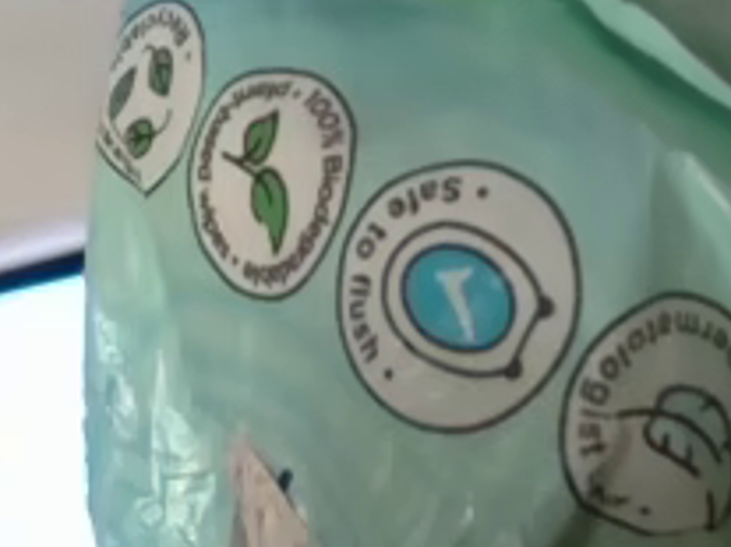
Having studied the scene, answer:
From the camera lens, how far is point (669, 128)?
77mm

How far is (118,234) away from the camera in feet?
0.316

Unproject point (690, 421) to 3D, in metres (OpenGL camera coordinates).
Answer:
(0.022, -0.010, -0.075)

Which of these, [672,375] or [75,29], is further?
[75,29]

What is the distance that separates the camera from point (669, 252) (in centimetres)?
7.5

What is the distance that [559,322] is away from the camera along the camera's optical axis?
74mm

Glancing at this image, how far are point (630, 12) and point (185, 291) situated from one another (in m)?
0.039

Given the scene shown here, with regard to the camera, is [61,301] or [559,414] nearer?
[559,414]

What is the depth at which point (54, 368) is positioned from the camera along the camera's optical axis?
0.233 meters

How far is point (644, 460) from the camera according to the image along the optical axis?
74 millimetres

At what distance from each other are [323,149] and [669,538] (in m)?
0.036

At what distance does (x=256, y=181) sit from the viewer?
8.5 centimetres

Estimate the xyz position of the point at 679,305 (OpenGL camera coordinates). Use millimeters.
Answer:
(21, -2, -75)

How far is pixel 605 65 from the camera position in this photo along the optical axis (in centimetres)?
8.0

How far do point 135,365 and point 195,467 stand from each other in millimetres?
10

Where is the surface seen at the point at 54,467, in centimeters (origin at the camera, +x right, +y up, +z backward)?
(-6.2, -3.9, -23.2)

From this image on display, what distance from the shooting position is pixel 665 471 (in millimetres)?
75

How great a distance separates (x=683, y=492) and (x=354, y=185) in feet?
0.100

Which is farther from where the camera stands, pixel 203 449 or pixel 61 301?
pixel 61 301
